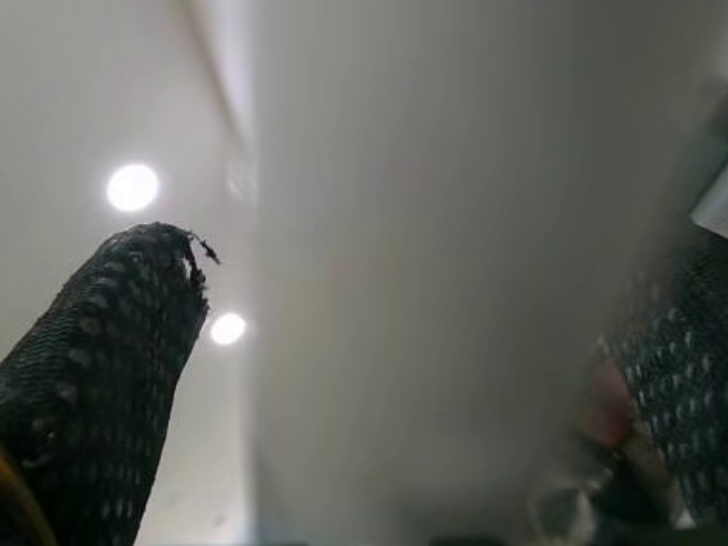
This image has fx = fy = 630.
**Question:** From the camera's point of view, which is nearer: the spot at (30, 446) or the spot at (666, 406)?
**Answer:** The spot at (30, 446).

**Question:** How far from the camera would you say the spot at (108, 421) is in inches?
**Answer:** About 2.6 in.

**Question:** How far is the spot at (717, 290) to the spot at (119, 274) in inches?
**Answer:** About 2.7 in.

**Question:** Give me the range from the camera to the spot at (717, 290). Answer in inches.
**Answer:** About 2.8 in.

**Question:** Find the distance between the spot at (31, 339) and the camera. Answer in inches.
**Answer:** About 2.9 in.

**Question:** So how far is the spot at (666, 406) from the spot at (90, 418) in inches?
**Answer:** About 2.6 in.

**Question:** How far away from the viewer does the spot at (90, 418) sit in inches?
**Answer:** About 2.4 in.

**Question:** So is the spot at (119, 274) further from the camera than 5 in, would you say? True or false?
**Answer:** False.

